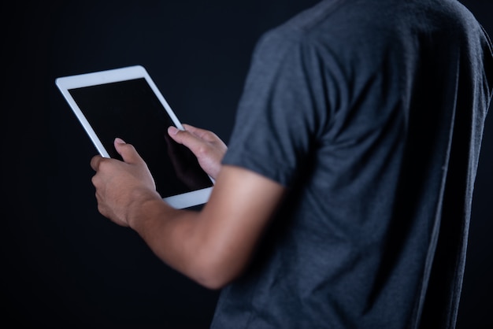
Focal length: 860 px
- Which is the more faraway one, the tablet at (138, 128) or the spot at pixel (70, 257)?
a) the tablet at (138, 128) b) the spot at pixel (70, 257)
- b) the spot at pixel (70, 257)
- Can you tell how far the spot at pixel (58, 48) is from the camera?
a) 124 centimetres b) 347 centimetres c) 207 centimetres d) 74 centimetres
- a) 124 centimetres
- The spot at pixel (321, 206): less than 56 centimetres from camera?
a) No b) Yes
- a) No
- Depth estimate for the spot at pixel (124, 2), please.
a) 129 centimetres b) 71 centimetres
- a) 129 centimetres
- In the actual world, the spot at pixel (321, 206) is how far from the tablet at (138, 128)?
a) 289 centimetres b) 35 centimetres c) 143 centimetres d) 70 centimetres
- b) 35 centimetres
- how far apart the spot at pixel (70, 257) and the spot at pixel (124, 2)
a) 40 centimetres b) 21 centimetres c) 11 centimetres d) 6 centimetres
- a) 40 centimetres
